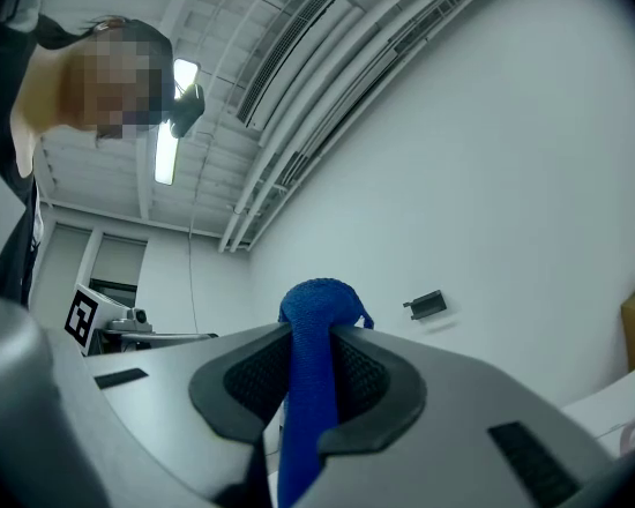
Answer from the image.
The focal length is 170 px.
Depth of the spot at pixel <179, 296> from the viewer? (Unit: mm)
1879 mm
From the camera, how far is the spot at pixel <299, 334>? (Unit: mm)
94 mm
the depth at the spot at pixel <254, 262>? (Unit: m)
2.570 m
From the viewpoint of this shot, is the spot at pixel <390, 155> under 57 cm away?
No
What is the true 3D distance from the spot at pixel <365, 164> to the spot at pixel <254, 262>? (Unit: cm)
208.5 cm
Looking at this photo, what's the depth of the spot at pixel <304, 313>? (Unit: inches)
3.9 in
